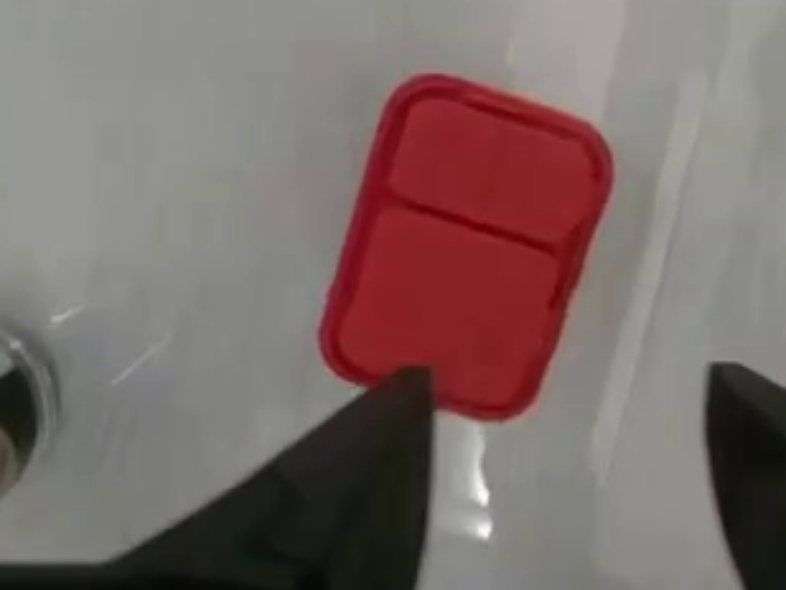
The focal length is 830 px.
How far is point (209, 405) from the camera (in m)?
0.255
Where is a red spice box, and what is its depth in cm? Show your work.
Pixel: (461, 250)
Endpoints: (353, 214), (576, 282)
Size in the image = √((576 - 353)² + (282 - 214)²) = 233 px
Real size ≈ 4.9 cm
Depth = focal length · real size / size in the image = 830 · 4.9 / 233 = 17.5 cm
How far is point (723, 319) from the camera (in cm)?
25.8
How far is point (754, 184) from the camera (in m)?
0.249
